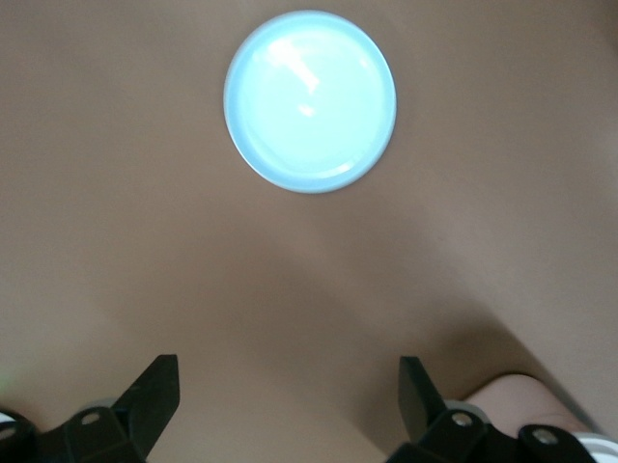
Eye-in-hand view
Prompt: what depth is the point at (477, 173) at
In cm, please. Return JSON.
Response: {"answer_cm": 43.5}

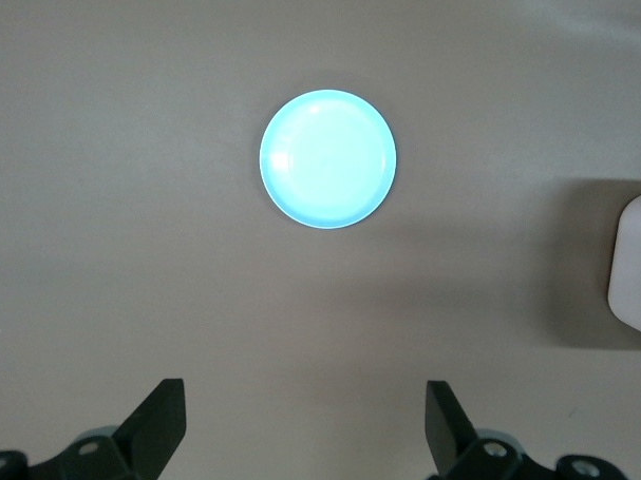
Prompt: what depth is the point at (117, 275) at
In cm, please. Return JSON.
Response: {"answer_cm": 59.7}

